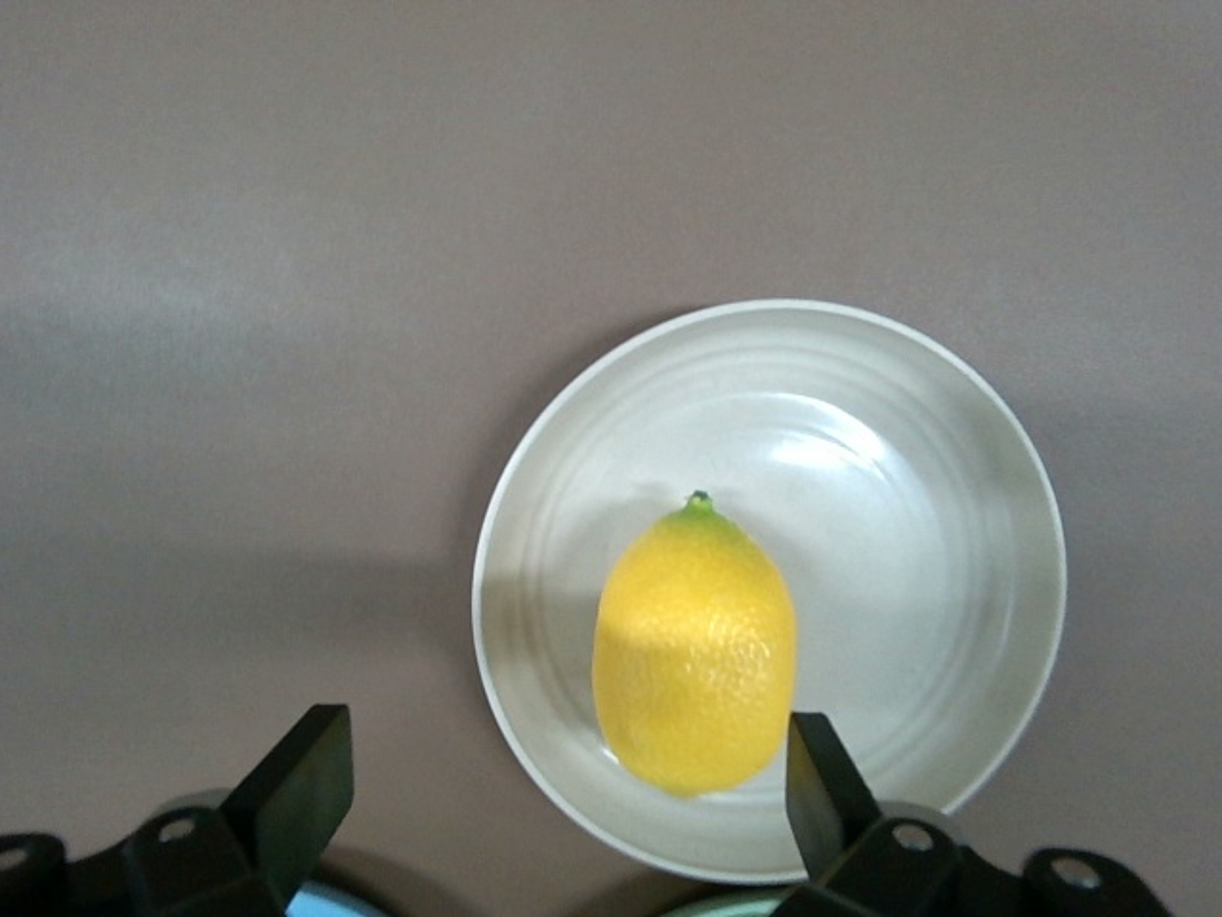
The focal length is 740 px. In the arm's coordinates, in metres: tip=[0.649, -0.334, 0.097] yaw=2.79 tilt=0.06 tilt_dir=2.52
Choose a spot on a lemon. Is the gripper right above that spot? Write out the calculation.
Lemon: at (694, 667)
Going straight down, the gripper lands at: (570, 623)
Error right in the picture ≈ 0.034 m
Error up in the picture ≈ 0.002 m
Picture right, in the arm's axes = (cos(yaw), sin(yaw)) = (cos(2.79), sin(2.79)) = (-0.939, 0.344)
Picture up, in the arm's axes = (-sin(yaw), cos(yaw)) = (-0.344, -0.939)
Move = error right * picture right + error up * picture up = 0.034 * (-0.939, 0.344) + 0.002 * (-0.344, -0.939) = (-0.033, 0.010) m
Target = tip + move = (0.649, -0.334) + (-0.033, 0.010) = (0.616, -0.324) m
Length of the move = sqrt((-0.033)^2 + 0.010^2) = 0.034 m
Lined up (within 0.02 m)? 0.034 >= 0.02, so no
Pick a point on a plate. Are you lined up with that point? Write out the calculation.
Plate: at (867, 457)
Going straight down, the gripper lands at: (570, 623)
Error right in the picture ≈ 0.103 m
Error up in the picture ≈ 0.054 m
Picture right, in the arm's axes = (cos(yaw), sin(yaw)) = (cos(2.79), sin(2.79)) = (-0.939, 0.344)
Picture up, in the arm's axes = (-sin(yaw), cos(yaw)) = (-0.344, -0.939)
Move = error right * picture right + error up * picture up = 0.103 * (-0.939, 0.344) + 0.054 * (-0.344, -0.939) = (-0.115, -0.015) m
Target = tip + move = (0.649, -0.334) + (-0.115, -0.015) = (0.534, -0.349) m
Length of the move = sqrt((-0.115)^2 + (-0.015)^2) = 0.116 m
Lined up (within 0.02 m)? 0.116 >= 0.02, so no
